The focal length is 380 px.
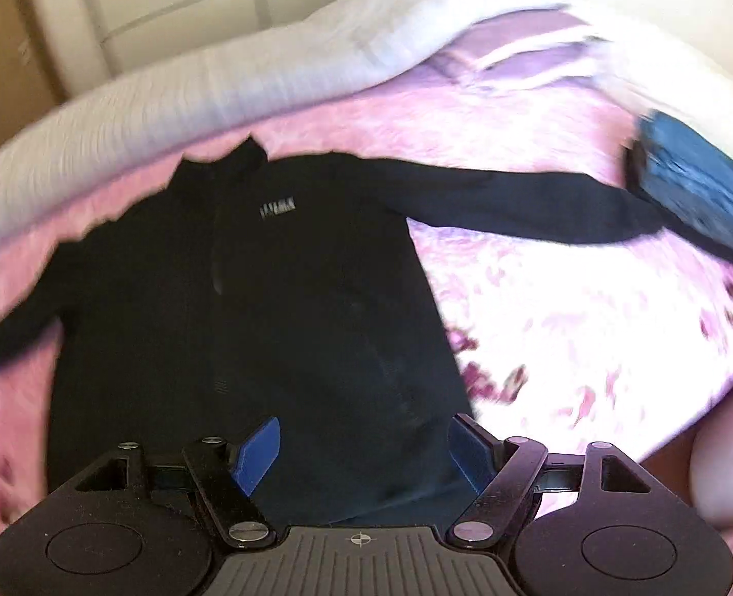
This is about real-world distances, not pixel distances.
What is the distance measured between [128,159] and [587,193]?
91.6cm

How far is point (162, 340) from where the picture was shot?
40.2 cm

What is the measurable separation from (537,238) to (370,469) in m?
0.375

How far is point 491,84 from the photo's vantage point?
76.9cm

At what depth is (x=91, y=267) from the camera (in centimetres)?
49.6

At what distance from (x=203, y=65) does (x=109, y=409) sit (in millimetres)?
895

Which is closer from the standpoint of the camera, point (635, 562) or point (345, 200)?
point (635, 562)

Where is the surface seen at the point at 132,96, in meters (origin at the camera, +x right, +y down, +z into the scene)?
(-0.602, -0.539, 0.747)

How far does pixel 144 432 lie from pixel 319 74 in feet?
2.508

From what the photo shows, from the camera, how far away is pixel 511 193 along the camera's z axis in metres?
0.549

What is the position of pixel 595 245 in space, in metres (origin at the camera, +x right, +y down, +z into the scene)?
(0.330, -0.082, 0.473)

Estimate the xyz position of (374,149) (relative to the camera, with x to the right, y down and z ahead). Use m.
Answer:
(0.014, -0.268, 0.647)

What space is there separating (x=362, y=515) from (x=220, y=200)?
50.5cm

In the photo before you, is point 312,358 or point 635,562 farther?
point 312,358

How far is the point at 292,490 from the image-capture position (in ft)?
0.968

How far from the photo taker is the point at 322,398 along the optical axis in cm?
34.9

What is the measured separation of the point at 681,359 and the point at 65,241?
3.183 ft

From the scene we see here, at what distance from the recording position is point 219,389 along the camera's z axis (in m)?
0.358

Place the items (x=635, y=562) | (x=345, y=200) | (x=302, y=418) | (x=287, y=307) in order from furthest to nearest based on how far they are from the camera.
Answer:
(x=345, y=200) → (x=287, y=307) → (x=302, y=418) → (x=635, y=562)

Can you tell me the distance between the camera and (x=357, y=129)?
2.285ft

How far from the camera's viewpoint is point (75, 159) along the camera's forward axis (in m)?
0.636

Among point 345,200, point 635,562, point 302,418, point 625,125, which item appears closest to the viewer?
point 635,562

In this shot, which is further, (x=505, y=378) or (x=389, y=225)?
(x=389, y=225)
